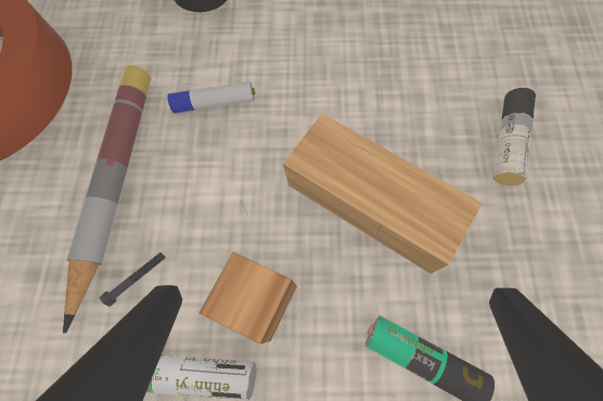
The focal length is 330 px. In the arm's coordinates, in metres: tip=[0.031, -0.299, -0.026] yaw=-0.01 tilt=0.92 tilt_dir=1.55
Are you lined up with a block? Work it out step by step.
Block: at (248, 298)
Going straight down, the gripper lands at: (331, 303)
Gap right in the picture ~ -0.032 m
Gap up in the picture ~ 0.000 m
Picture right, in the arm's axes = (cos(yaw), sin(yaw)) = (cos(-0.01), sin(-0.01)) = (1.000, -0.010)
Picture up, in the arm's axes = (-sin(yaw), cos(yaw)) = (0.010, 1.000)
Move = gap right * picture right + gap up * picture up = -0.032 * (1.000, -0.010) + 0.000 * (0.010, 1.000) = (-0.032, 0.000) m
Target = tip + move = (0.031, -0.299) + (-0.032, 0.000) = (-0.001, -0.299) m
Length of the move = sqrt((-0.032)**2 + 0.000**2) = 0.032 m
Lined up (within 0.02 m)? 0.032 >= 0.02, so no
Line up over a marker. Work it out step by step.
Marker: at (104, 188)
Going straight down, the gripper lands at: (331, 303)
Gap right in the picture ~ -0.109 m
Gap up in the picture ~ 0.051 m
Picture right, in the arm's axes = (cos(yaw), sin(yaw)) = (cos(-0.01), sin(-0.01)) = (1.000, -0.010)
Picture up, in the arm's axes = (-sin(yaw), cos(yaw)) = (0.010, 1.000)
Move = gap right * picture right + gap up * picture up = -0.109 * (1.000, -0.010) + 0.051 * (0.010, 1.000) = (-0.108, 0.052) m
Target = tip + move = (0.031, -0.299) + (-0.108, 0.052) = (-0.077, -0.247) m
Length of the move = sqrt((-0.108)**2 + 0.052**2) = 0.120 m
Lined up before the move (within 0.02 m)? 0.120 >= 0.02, so no
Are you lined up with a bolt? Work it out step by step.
Bolt: at (130, 281)
Going straight down, the gripper lands at: (331, 303)
Gap right in the picture ~ -0.092 m
Gap up in the picture ~ 0.009 m
Picture right, in the arm's axes = (cos(yaw), sin(yaw)) = (cos(-0.01), sin(-0.01)) = (1.000, -0.010)
Picture up, in the arm's axes = (-sin(yaw), cos(yaw)) = (0.010, 1.000)
Move = gap right * picture right + gap up * picture up = -0.092 * (1.000, -0.010) + 0.009 * (0.010, 1.000) = (-0.092, 0.010) m
Target = tip + move = (0.031, -0.299) + (-0.092, 0.010) = (-0.061, -0.289) m
Length of the move = sqrt((-0.092)**2 + 0.010**2) = 0.093 m
Lined up (within 0.02 m)? 0.093 >= 0.02, so no
